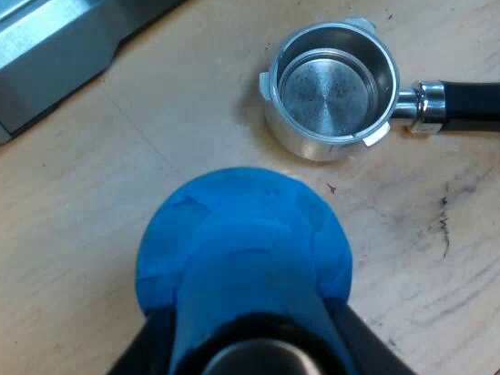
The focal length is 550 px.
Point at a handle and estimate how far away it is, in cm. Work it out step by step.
Pixel: (477, 106)
Edge pixels: (477, 83), (477, 130)
Size in pixels = 130 - 83 = 47 px
Real size ≈ 2.3 cm
Depth = focal length × real size / size in pixels = 550 × 2.3 / 47 = 26.9 cm
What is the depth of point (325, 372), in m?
0.077
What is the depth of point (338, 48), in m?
0.265
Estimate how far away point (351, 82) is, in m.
0.271
